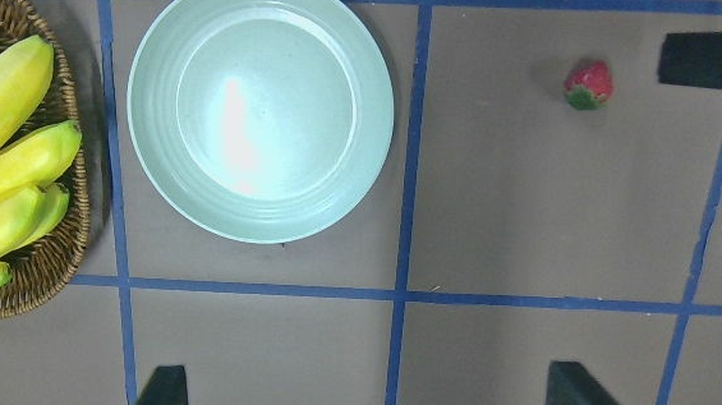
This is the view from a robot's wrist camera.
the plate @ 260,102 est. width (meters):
0.196
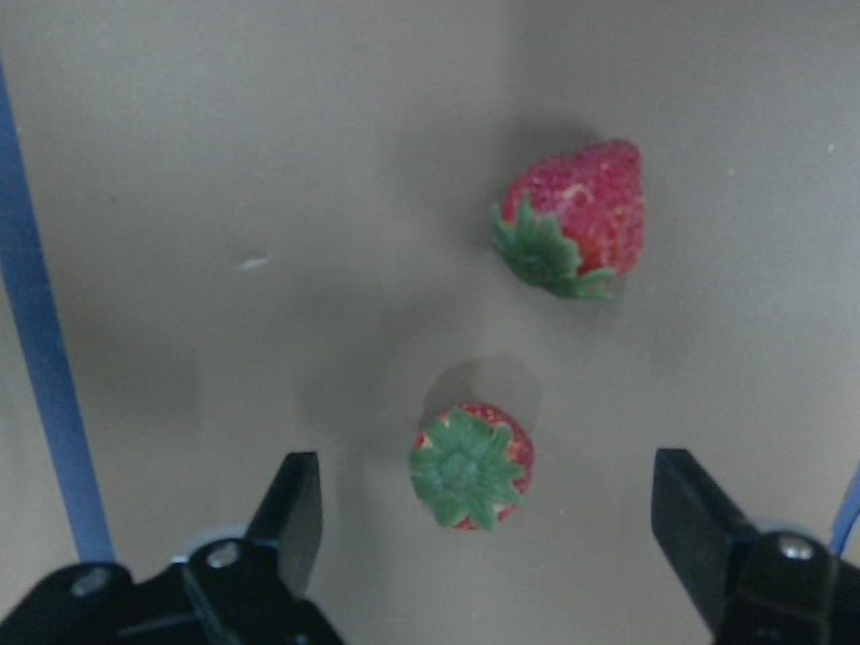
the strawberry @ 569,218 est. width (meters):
0.030
